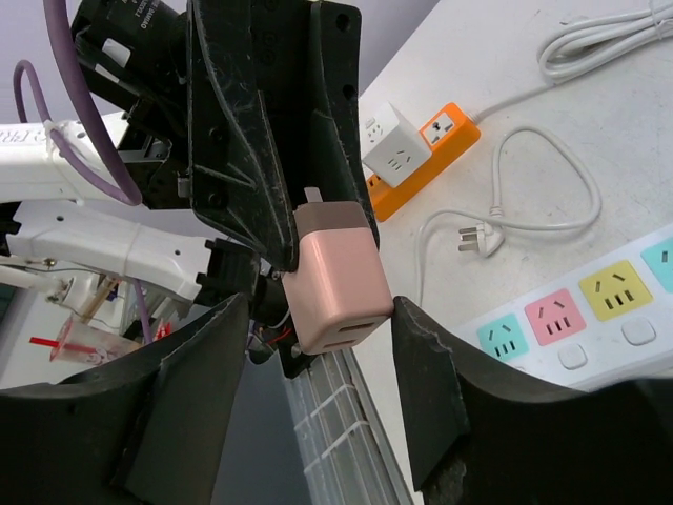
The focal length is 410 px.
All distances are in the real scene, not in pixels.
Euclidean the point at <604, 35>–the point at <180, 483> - 45.2 centimetres
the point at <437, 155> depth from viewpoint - 46.8 centimetres
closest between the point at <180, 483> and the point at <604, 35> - The point at <180, 483>
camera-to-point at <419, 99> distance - 57.8 centimetres
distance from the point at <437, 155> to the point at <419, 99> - 15.3 centimetres
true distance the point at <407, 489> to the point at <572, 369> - 18.2 centimetres
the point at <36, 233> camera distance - 41.1 centimetres
